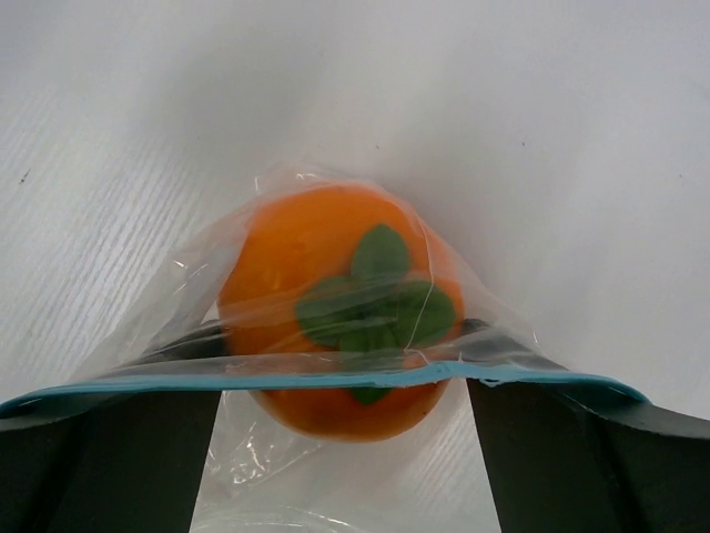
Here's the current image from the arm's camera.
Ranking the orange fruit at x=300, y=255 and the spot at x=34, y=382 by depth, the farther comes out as the spot at x=34, y=382.
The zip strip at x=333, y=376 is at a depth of 4.4 inches.
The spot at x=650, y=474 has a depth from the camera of 2.2 inches.
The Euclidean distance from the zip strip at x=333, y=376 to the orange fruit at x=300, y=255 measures 1.4 inches.
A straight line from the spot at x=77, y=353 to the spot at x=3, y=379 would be 1.3 inches long.
